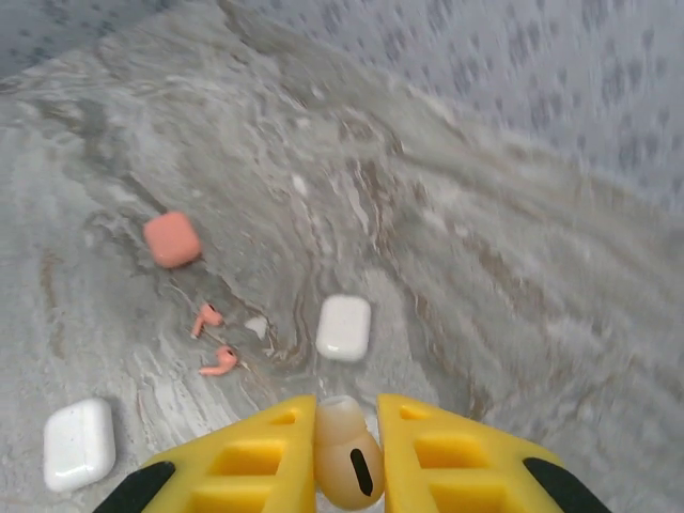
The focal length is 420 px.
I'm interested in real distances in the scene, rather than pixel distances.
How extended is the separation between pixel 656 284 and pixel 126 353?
1.684 ft

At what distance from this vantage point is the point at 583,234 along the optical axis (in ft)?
1.500

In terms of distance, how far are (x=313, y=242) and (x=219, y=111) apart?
0.248 metres

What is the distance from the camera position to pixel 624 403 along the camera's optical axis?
35.0cm

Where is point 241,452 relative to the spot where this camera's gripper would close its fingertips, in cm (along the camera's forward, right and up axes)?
(-2.2, -1.9, 0.2)

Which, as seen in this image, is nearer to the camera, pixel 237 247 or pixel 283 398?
pixel 283 398

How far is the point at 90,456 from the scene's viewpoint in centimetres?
29.0

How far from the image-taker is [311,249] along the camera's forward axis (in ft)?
1.395

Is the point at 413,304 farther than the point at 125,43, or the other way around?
the point at 125,43

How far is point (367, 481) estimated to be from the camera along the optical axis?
0.082m

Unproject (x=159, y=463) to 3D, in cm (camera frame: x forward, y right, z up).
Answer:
(6.3, -2.8, -3.2)

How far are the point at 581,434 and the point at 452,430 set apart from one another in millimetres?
334

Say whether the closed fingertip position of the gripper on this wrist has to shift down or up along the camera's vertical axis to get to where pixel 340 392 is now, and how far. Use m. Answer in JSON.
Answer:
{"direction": "down", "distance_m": 0.077}

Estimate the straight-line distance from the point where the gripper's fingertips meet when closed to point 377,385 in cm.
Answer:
26.7

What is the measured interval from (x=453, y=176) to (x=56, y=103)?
0.519 metres

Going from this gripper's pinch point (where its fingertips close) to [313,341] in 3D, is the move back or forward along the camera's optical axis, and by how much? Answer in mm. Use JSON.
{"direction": "forward", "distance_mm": 275}

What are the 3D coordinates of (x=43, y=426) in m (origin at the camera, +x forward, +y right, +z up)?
(0.316, -0.230, -0.130)

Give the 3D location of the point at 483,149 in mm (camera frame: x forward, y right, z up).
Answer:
(532, 179, 138)

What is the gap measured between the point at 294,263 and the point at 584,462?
29.6cm

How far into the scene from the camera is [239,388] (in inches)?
13.43

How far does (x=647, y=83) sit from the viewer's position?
0.447 metres

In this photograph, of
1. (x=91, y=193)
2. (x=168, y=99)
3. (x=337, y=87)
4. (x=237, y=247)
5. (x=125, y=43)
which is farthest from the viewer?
(x=125, y=43)

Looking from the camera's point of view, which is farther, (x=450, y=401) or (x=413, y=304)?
(x=413, y=304)

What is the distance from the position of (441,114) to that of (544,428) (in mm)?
408

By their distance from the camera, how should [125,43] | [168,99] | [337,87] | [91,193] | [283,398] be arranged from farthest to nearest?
[125,43] > [337,87] > [168,99] > [91,193] > [283,398]

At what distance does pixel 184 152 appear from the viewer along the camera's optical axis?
19.59 inches

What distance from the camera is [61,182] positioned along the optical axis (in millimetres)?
461
